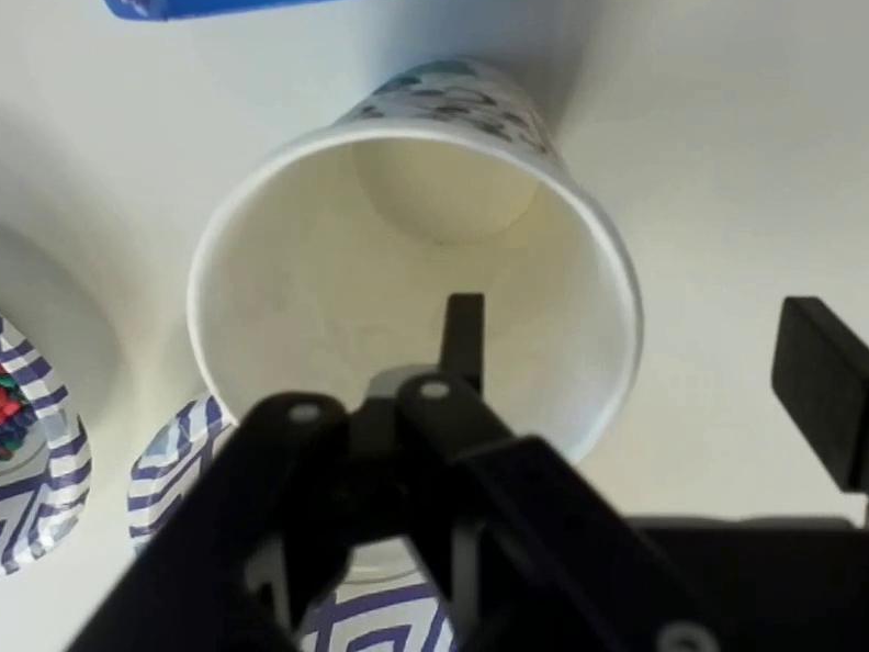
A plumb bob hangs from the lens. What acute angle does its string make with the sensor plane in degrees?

~57 deg

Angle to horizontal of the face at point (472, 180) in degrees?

~2 deg

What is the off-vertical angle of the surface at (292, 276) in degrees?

~4 deg

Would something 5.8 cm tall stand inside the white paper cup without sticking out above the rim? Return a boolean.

true

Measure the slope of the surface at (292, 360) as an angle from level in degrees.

~85 deg

